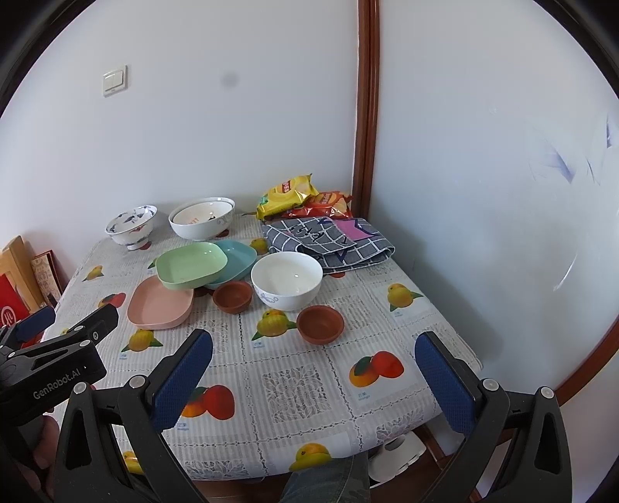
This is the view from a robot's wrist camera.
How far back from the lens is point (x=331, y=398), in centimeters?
About 28.0 cm

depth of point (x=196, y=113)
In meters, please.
About 0.540 m

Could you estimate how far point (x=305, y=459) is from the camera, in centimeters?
About 21.3 cm

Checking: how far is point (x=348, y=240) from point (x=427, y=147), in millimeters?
About 320 mm

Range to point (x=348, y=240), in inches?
About 21.5 in

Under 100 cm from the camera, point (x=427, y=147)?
Yes

